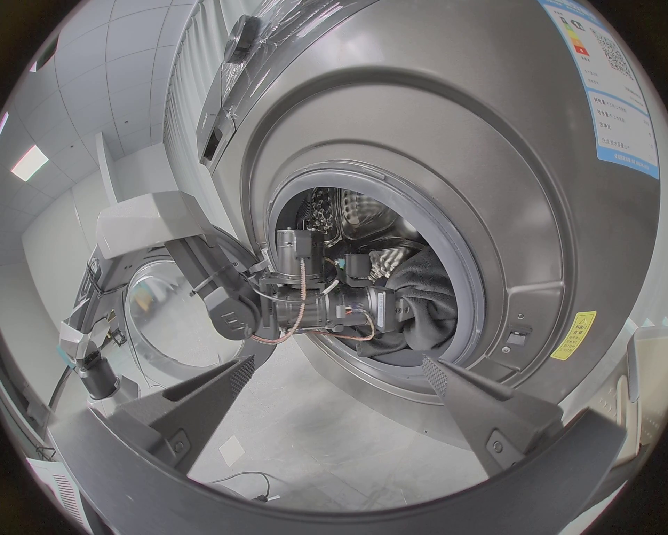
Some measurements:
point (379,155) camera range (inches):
4.6
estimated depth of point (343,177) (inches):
5.5
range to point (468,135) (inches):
2.9
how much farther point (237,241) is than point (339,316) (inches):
4.5
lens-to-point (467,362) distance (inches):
6.1
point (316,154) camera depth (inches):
6.0
